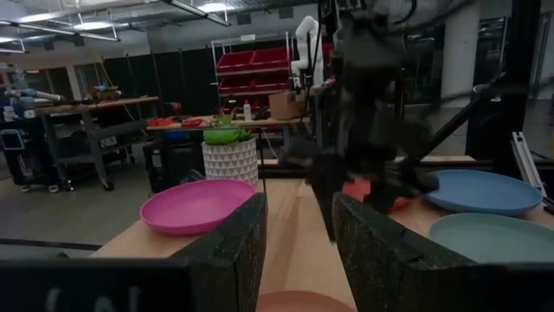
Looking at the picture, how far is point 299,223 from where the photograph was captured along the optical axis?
529 millimetres

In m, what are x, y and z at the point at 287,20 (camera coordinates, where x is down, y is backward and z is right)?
(-2.354, -4.764, 0.150)

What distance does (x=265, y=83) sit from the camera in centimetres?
355.8

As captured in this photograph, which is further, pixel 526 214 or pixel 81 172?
pixel 81 172

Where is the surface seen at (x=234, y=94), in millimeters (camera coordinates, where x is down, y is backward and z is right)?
(-794, -3509, -562)

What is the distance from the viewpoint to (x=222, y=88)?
11.658 ft

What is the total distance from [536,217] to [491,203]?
6.5cm

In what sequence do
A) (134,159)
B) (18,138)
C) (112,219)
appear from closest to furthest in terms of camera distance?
(112,219)
(18,138)
(134,159)

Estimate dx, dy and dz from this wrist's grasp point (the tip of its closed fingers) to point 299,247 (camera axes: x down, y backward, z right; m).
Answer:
(0.125, -0.343, 0.022)

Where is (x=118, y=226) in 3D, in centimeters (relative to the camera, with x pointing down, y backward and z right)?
(63.3, -258.4, -149.5)

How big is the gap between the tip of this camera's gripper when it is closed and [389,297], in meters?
0.049

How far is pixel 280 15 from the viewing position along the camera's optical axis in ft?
15.631

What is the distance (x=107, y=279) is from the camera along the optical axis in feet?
0.112

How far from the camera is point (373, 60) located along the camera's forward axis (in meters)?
0.262

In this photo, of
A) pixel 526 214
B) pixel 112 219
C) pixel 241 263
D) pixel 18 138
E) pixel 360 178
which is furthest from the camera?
pixel 18 138

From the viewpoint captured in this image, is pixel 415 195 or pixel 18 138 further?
pixel 18 138

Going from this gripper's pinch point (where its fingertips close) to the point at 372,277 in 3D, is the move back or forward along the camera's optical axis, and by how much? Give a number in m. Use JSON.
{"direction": "back", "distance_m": 0.036}

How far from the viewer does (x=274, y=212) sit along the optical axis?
22.99 inches

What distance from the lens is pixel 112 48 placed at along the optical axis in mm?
5075

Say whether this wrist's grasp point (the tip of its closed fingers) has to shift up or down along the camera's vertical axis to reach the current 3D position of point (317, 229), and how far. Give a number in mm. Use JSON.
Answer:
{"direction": "down", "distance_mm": 108}

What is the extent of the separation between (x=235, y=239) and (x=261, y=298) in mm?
307

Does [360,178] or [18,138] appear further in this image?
[18,138]

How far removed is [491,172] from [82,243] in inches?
111.39

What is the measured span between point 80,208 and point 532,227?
369.9cm

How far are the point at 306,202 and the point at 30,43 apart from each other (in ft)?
21.826

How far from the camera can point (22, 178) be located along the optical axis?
3.655m

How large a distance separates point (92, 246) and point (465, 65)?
214.31 inches
